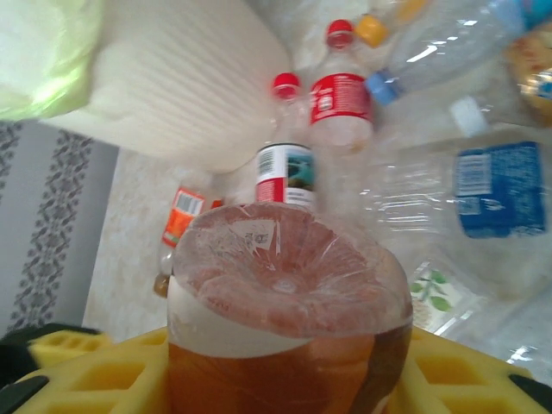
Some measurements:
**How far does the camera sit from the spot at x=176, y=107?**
0.342m.

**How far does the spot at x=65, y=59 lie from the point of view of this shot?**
0.264m.

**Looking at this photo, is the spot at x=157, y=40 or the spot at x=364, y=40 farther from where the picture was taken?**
The spot at x=364, y=40.

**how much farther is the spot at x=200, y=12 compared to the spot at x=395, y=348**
0.256m.

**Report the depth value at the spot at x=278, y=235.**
0.080m.

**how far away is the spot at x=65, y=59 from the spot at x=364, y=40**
0.275m.

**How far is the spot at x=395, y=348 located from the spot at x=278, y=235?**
0.034m.

